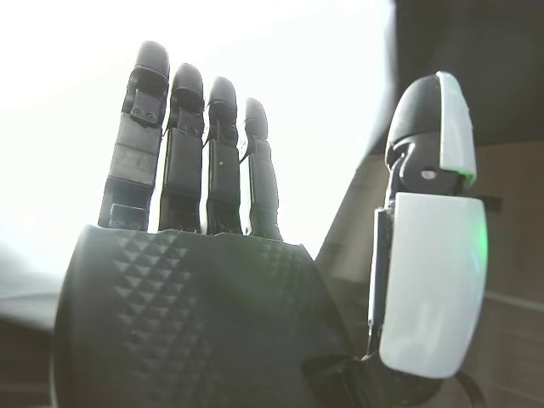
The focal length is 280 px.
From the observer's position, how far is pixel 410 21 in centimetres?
68.2

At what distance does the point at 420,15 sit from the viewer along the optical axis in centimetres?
66.2
